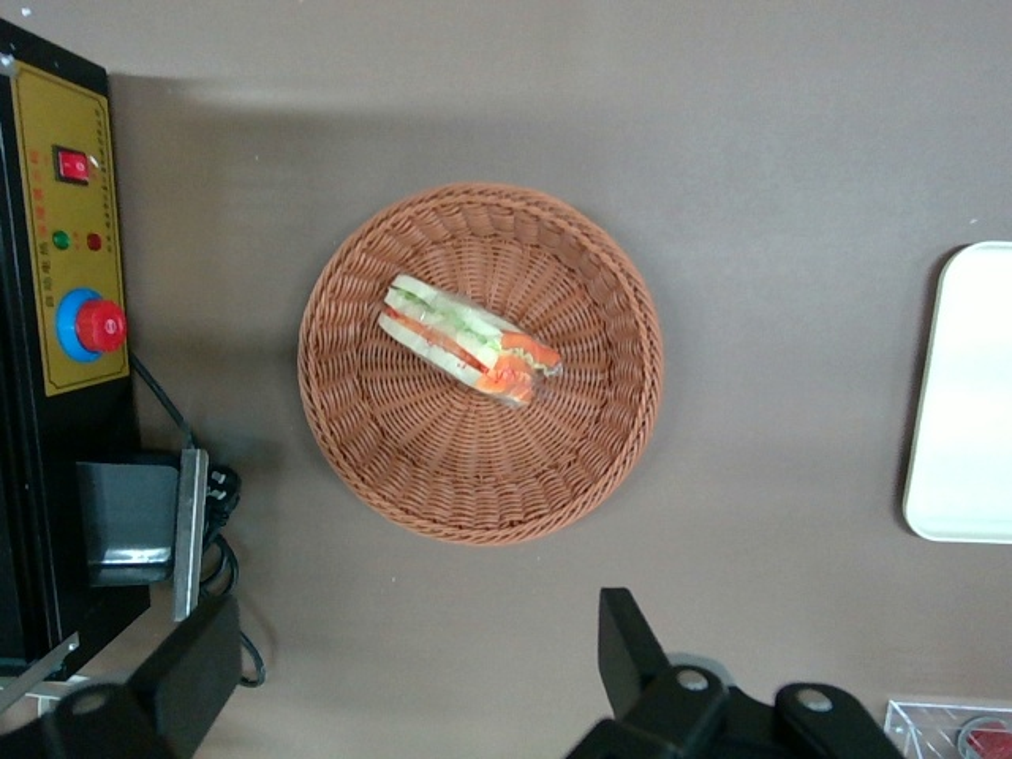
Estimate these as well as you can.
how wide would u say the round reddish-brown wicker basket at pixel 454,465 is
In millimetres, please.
Approx. 290mm.
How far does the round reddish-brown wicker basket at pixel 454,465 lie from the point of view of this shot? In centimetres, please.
Approx. 55.4cm.
